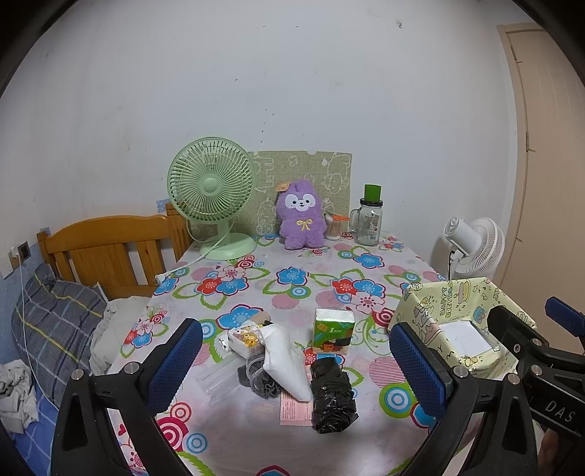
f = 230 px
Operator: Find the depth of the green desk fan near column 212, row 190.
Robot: From where the picture was taken, the green desk fan near column 212, row 190 is about 48.2 centimeters away.
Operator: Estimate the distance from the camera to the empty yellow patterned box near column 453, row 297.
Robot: The distance between the camera and the empty yellow patterned box near column 453, row 297 comes out to 30.8 centimeters.
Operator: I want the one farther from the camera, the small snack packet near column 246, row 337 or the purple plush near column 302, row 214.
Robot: Looking at the small snack packet near column 246, row 337 and the purple plush near column 302, row 214, the one further back is the purple plush.
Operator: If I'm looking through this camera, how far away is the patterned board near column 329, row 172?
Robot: In camera coordinates, the patterned board near column 329, row 172 has a depth of 72.9 centimeters.
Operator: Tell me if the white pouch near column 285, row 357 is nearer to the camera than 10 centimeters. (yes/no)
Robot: no
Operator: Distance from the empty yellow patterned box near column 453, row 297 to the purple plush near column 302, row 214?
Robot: The straight-line distance between the purple plush near column 302, row 214 and the empty yellow patterned box near column 453, row 297 is 46.6 centimeters.
